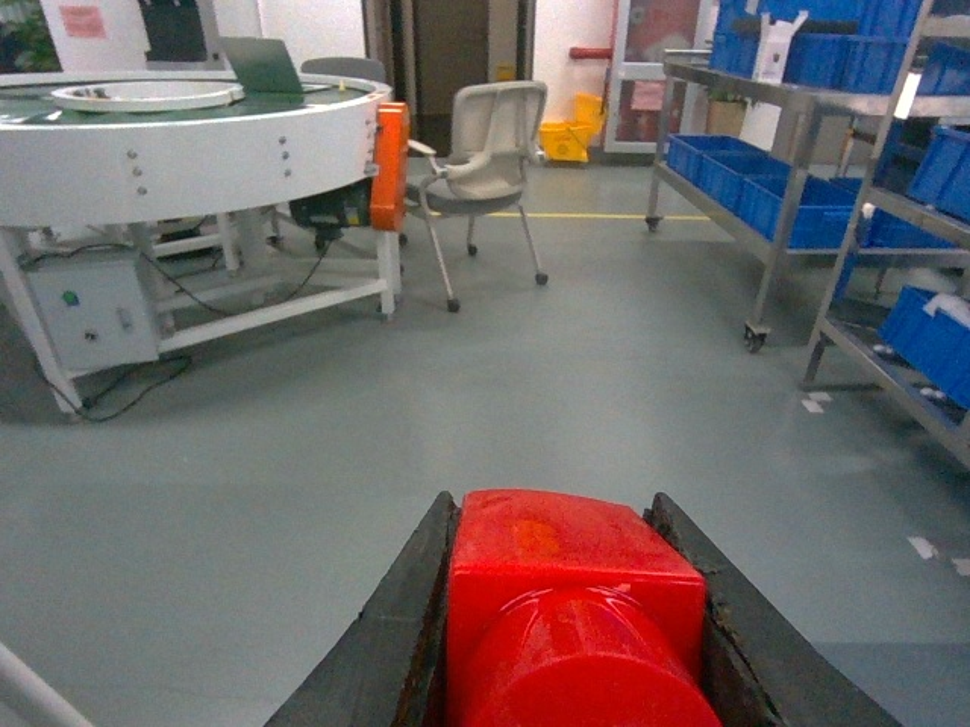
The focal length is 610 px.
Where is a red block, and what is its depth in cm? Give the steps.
Position in the image: (578, 609)
Endpoints: (449, 608), (702, 608)
Size in the image = 702 − 449 = 253 px
Real size ≈ 3.2 cm
Distance = focal length × real size / size in the image = 610 × 3.2 / 253 = 7.7 cm
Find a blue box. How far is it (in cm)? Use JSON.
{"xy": [820, 53], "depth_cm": 224.2}
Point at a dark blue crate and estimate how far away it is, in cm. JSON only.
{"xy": [937, 185], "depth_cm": 157.1}
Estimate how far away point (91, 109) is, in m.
1.934
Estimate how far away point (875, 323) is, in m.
1.998
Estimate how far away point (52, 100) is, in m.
1.956
